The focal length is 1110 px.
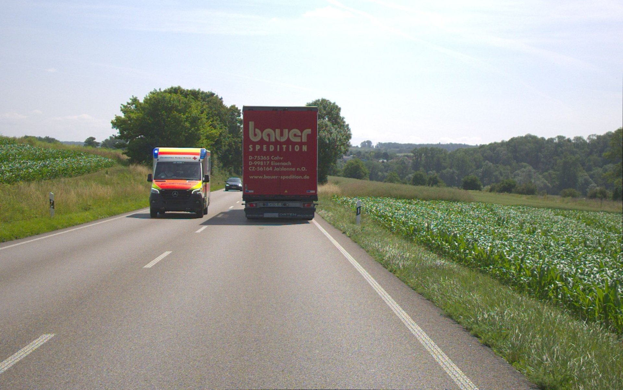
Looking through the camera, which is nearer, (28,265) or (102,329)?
(102,329)

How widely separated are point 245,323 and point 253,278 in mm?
5101

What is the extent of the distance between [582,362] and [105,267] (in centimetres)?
1124

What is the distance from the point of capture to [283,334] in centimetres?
1076

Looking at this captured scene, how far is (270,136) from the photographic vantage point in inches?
1454

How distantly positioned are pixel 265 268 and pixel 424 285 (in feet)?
13.5

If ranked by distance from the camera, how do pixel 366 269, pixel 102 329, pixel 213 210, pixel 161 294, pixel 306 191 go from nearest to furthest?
1. pixel 102 329
2. pixel 161 294
3. pixel 366 269
4. pixel 306 191
5. pixel 213 210

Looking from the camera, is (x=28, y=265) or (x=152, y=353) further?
(x=28, y=265)

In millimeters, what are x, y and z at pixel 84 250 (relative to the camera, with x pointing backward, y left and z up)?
(-22804, 4605, -1201)

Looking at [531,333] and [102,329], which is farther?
[102,329]

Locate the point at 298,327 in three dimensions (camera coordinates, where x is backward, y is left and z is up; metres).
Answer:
(-11.21, 0.11, -1.37)

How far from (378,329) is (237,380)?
120 inches

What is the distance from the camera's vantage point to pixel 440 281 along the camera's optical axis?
14.9 metres

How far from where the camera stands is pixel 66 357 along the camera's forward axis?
9.37m

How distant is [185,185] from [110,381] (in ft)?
112

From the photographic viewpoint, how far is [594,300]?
1724 centimetres

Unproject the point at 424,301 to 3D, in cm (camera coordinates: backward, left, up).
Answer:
(-1380, -143, -136)

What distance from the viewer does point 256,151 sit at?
36.8 meters

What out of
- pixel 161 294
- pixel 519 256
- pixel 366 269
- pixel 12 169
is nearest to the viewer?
pixel 161 294

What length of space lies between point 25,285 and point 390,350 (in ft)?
23.6

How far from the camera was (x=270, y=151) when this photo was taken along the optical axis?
37.0 m

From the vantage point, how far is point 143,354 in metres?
9.52

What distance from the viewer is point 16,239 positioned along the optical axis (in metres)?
25.6
